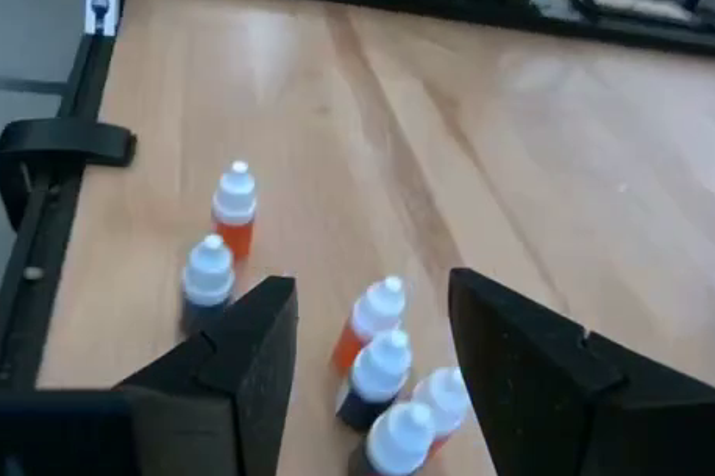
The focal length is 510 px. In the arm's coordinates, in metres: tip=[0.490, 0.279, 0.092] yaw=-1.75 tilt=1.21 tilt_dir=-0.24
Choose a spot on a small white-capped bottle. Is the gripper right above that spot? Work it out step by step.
Small white-capped bottle: pixel (380, 306)
Where the gripper would land: (310, 462)
Error right in the picture ≈ 0.018 m
Error up in the picture ≈ 0.037 m
Picture right, in the arm's axes = (cos(yaw), sin(yaw)) = (cos(-1.75), sin(-1.75)) = (-0.178, -0.984)
Picture up, in the arm's axes = (-sin(yaw), cos(yaw)) = (0.984, -0.178)
Move = error right × picture right + error up × picture up = 0.018 × (-0.178, -0.984) + 0.037 × (0.984, -0.178) = (0.033, -0.024) m
Goal = tip + move = (0.490, 0.279) + (0.033, -0.024) = (0.523, 0.255) m
Length of the move = √(0.033² + (-0.024)²) = 0.041 m
Lined up (within 0.02 m)? 0.041 ≥ 0.02, so no
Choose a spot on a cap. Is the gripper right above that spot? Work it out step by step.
Cap: pixel (206, 277)
Where the gripper would land: (310, 462)
Error right in the picture ≈ -0.042 m
Error up in the picture ≈ 0.041 m
Picture right, in the arm's axes = (cos(yaw), sin(yaw)) = (cos(-1.75), sin(-1.75)) = (-0.178, -0.984)
Picture up, in the arm's axes = (-sin(yaw), cos(yaw)) = (0.984, -0.178)
Move = error right × picture right + error up × picture up = -0.042 × (-0.178, -0.984) + 0.041 × (0.984, -0.178) = (0.048, 0.034) m
Goal = tip + move = (0.490, 0.279) + (0.048, 0.034) = (0.538, 0.313) m
Length of the move = √(0.048² + 0.034²) = 0.059 m
Lined up (within 0.02 m)? 0.059 ≥ 0.02, so no
